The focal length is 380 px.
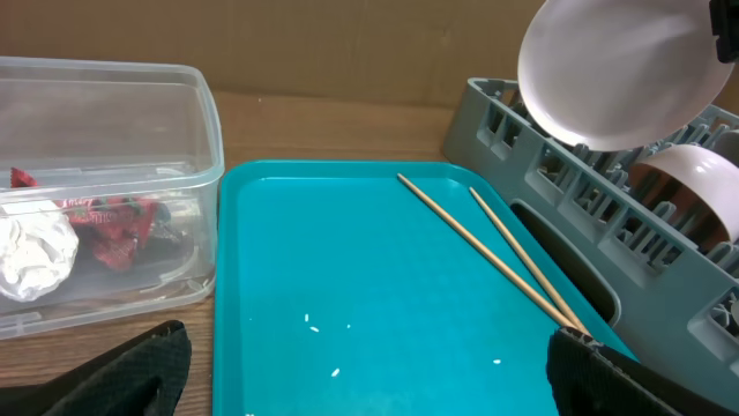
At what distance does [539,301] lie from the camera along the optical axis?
1.076 ft

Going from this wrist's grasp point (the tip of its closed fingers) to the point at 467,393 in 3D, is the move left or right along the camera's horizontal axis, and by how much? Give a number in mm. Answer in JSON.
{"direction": "right", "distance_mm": 66}

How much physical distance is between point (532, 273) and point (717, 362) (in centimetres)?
13.9

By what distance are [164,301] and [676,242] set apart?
0.369 metres

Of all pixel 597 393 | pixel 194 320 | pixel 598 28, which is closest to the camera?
pixel 597 393

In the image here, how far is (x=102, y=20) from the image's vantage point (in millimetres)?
464

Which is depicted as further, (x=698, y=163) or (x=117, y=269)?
(x=698, y=163)

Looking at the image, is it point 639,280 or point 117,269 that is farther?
point 639,280

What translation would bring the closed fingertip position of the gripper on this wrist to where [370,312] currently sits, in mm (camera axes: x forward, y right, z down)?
(191, 1, 45)

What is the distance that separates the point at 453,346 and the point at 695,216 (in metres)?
0.265

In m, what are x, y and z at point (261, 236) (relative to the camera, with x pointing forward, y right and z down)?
(0.328, -0.095, 0.024)

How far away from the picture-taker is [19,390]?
0.197 metres

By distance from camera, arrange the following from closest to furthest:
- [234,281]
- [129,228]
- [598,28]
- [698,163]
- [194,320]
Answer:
[129,228] → [194,320] → [234,281] → [698,163] → [598,28]

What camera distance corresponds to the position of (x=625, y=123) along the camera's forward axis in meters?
0.391

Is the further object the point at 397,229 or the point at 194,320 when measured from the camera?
the point at 397,229

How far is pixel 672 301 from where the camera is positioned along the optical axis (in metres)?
0.276

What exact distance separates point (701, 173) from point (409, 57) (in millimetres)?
404

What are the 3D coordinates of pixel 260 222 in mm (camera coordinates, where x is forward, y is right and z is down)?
(342, -100, 12)

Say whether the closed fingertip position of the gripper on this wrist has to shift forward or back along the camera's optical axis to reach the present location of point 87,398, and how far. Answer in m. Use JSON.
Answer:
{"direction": "back", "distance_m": 0.033}

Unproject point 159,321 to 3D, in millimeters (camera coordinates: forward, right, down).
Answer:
(251, -142, 76)

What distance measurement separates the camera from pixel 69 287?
239 mm

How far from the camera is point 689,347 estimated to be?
0.874 feet

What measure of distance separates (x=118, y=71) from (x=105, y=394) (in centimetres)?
33.3

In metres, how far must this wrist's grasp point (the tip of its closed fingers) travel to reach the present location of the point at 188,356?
0.046

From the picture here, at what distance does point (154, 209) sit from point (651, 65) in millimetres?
462

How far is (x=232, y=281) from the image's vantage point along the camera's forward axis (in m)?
0.281

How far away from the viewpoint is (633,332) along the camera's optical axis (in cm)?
30.1
